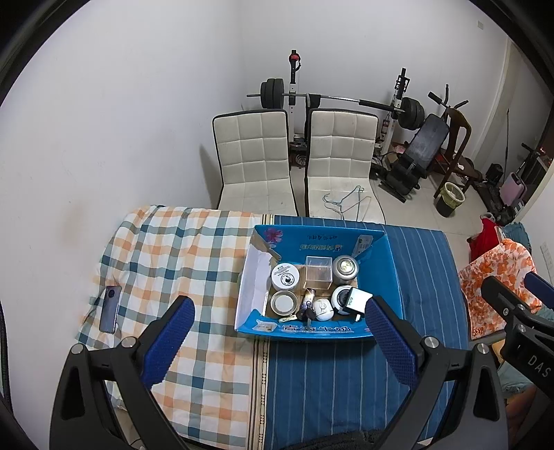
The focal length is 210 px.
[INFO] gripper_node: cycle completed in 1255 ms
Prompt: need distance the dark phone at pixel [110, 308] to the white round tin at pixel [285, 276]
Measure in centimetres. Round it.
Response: ~55 cm.

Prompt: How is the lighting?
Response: The scene is brightly and fairly evenly lit.

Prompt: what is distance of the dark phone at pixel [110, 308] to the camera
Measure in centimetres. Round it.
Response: ~47 cm.

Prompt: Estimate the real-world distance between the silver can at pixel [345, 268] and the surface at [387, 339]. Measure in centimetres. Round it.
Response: ~42 cm.

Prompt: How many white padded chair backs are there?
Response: There are two white padded chair backs.

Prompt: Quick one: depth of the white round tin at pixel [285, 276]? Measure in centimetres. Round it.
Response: ~50 cm.

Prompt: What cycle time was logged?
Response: 1255 ms

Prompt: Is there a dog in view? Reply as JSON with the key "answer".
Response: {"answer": "no"}

